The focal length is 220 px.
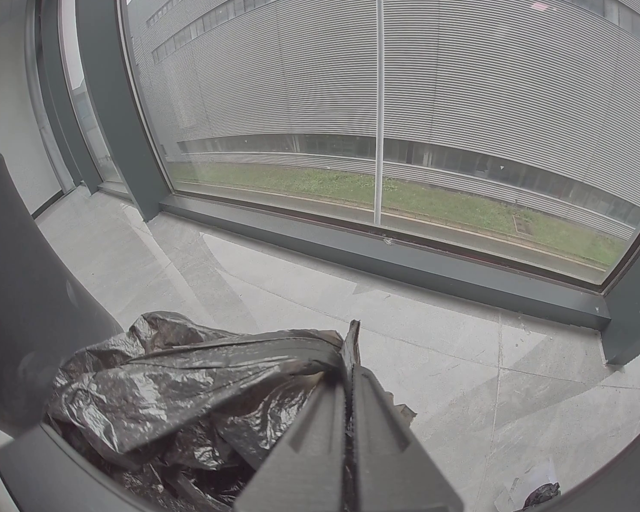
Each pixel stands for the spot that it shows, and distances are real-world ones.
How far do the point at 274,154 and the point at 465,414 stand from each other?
2.003 feet

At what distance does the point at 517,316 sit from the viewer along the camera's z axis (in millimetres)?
315

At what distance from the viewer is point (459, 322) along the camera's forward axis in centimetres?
33.9

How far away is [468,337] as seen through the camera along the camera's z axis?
317 mm

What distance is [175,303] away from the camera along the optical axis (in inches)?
18.21

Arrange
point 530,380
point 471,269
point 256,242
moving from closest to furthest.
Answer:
1. point 530,380
2. point 471,269
3. point 256,242

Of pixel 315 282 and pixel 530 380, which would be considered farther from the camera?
pixel 315 282

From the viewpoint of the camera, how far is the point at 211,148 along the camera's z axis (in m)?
0.566

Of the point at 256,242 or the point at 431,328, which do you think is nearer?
the point at 431,328

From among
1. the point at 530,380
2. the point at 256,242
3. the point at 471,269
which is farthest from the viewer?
the point at 256,242

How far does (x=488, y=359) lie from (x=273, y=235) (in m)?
0.514

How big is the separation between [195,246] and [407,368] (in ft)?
2.005

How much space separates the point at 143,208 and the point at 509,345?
1.160m

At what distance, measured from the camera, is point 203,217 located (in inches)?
26.06

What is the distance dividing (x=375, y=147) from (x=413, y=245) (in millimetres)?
208

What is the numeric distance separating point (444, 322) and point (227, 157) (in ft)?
2.125

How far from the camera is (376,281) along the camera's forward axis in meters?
0.436

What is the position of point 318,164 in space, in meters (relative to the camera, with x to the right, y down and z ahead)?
(-0.005, -0.192, 0.447)

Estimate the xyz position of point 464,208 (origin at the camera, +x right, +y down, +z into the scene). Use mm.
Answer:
(273, -90, 364)

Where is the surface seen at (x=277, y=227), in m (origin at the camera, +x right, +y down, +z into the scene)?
(-0.103, -0.069, 0.539)

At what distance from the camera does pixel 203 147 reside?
57.9 centimetres

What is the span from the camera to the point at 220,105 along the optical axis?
460 mm

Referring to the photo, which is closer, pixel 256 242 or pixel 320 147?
pixel 320 147
